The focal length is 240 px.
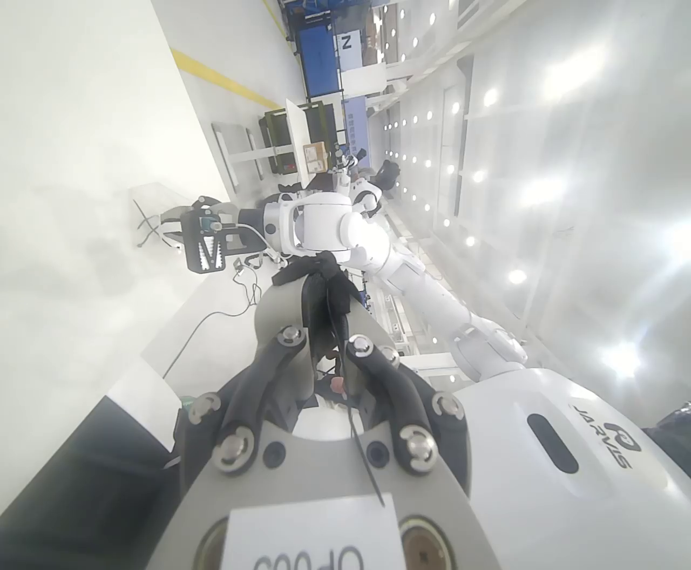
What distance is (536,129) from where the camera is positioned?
3414mm

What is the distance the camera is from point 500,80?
381.4cm

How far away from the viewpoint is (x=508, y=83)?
3.690 metres

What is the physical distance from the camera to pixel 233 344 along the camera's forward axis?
1.751 meters

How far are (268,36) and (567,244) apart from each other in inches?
200.95

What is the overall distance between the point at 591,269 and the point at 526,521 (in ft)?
13.681

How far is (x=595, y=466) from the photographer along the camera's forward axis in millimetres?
277

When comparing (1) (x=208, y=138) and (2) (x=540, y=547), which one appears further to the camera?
(1) (x=208, y=138)

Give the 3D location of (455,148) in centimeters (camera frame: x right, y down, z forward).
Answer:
(259.4, -283.7, 507.4)

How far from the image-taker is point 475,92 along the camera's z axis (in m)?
4.322

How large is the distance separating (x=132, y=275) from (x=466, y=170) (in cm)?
588.6

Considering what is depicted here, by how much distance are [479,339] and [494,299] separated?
16.507 feet

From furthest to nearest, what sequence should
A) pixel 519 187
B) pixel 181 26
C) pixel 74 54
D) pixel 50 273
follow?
pixel 519 187 → pixel 181 26 → pixel 74 54 → pixel 50 273

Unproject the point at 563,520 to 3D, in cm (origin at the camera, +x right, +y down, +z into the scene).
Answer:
(25.0, 25.5, 25.9)

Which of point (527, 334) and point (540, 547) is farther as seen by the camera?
point (527, 334)

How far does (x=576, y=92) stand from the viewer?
9.503 feet

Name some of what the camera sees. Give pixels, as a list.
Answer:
- thin black plastic zip tie [369, 471]

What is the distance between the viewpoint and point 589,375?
3.203 metres
